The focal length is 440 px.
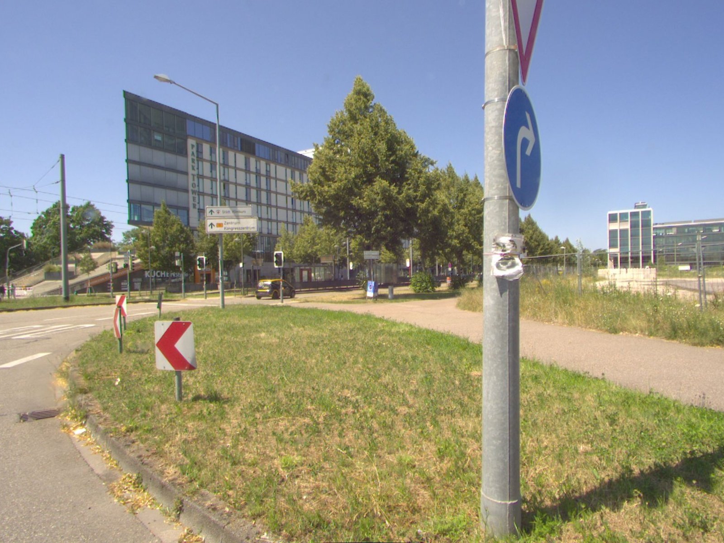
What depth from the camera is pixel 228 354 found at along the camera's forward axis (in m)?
7.96

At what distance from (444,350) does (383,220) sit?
792 inches

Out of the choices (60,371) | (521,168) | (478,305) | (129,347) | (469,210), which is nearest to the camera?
(521,168)

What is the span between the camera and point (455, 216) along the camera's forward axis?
1861 inches

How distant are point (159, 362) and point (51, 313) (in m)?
16.1

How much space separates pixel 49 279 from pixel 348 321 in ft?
217

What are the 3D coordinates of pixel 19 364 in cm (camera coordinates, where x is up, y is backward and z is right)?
(-156, -777, -597)

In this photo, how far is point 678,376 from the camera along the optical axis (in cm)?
620

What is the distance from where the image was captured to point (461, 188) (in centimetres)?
4792

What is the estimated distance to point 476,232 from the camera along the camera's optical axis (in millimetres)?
47154

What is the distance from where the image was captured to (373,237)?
2756cm

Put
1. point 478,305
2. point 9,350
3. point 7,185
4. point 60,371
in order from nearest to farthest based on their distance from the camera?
point 60,371
point 9,350
point 478,305
point 7,185

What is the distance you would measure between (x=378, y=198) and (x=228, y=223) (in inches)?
371

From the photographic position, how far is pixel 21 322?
15.8 metres

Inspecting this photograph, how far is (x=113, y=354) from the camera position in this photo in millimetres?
7476

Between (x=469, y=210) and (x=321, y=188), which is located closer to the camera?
(x=321, y=188)

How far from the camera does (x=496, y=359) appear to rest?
7.10 m

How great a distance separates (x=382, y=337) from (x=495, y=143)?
7831 millimetres

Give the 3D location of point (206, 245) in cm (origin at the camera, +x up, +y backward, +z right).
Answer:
(356, -6296, -2195)

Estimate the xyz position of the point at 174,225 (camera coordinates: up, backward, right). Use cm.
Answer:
(564, -5732, -2403)

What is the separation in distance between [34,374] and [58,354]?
1.94 meters

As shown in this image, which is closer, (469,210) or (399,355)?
(399,355)

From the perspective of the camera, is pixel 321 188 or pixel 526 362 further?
pixel 321 188
